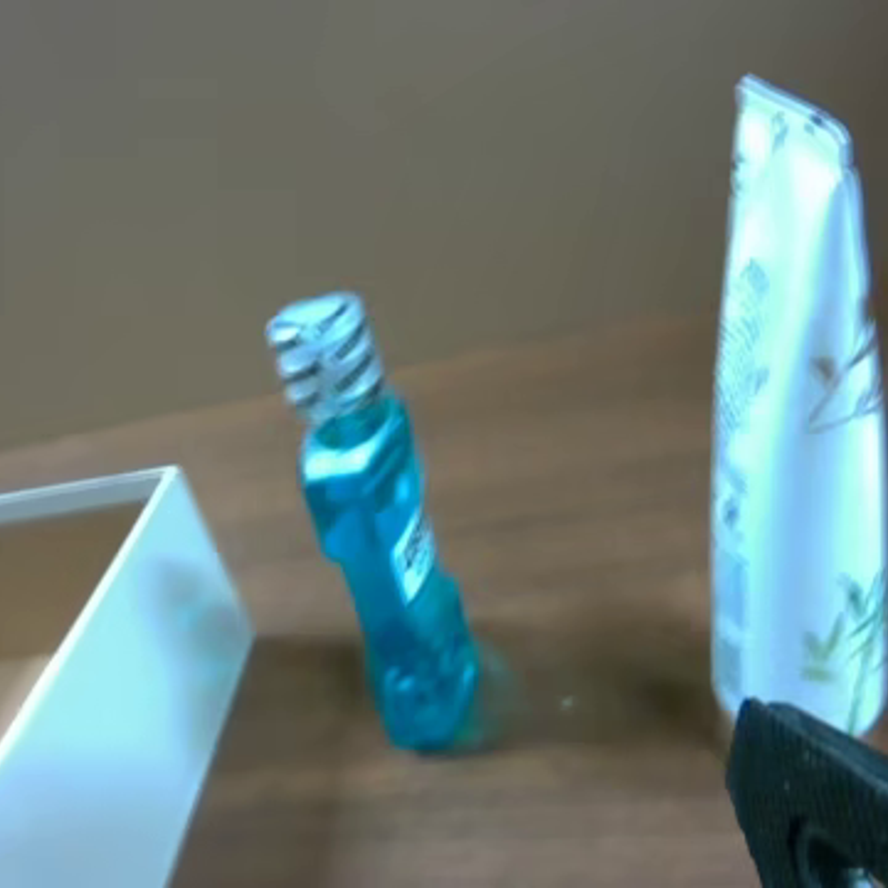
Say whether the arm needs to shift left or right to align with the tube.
Right.
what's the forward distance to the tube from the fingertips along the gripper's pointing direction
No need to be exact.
10 cm.
